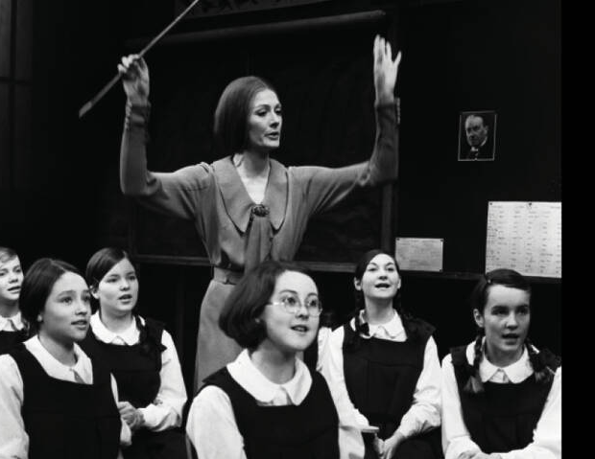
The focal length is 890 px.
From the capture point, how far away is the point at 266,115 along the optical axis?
6.59ft

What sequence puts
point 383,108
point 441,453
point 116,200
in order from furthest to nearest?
point 116,200 → point 441,453 → point 383,108

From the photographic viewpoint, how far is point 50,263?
2039mm

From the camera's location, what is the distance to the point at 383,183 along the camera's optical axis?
200 cm

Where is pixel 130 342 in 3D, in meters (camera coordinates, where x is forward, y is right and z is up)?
(2.63, -0.49, -0.33)

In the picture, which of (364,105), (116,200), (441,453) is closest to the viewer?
(441,453)

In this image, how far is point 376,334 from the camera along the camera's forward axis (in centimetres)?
274

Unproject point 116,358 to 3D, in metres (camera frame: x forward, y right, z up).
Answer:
(2.60, -0.53, -0.38)

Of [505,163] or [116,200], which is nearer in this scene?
[505,163]

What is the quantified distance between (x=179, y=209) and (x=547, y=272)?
133 cm

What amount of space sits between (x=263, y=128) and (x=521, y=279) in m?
0.79

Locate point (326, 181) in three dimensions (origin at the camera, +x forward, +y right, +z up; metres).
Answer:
(2.09, 0.07, 0.11)

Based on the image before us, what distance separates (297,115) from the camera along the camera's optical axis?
3.30 metres

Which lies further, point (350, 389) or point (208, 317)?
point (350, 389)

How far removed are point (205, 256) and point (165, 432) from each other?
1.12 metres

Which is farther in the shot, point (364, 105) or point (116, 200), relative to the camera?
point (116, 200)

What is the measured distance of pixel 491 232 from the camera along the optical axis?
9.67ft

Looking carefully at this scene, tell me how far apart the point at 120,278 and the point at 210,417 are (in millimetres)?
1014

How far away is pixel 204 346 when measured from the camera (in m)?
2.07

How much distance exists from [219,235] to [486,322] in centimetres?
74

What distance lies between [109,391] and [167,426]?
1.70 feet

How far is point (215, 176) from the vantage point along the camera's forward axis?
6.74 feet

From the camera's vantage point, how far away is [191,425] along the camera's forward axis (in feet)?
5.46
